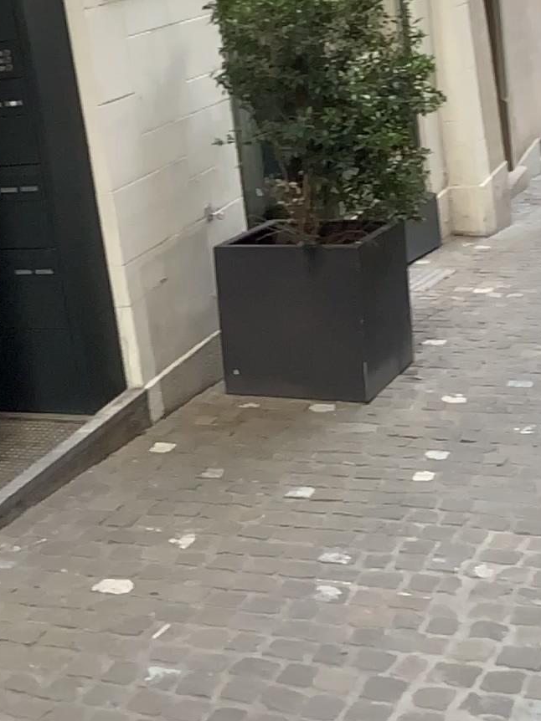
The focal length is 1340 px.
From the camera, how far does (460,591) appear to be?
11.4ft

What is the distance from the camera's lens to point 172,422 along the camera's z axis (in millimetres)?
4954

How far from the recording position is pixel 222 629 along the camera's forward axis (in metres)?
3.35

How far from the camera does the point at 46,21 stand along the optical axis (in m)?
4.46

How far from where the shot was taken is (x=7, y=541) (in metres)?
3.99

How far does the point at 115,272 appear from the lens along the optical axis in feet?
15.7

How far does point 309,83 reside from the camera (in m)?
4.82

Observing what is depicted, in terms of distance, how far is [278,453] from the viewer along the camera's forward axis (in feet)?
15.0

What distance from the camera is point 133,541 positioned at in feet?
12.9
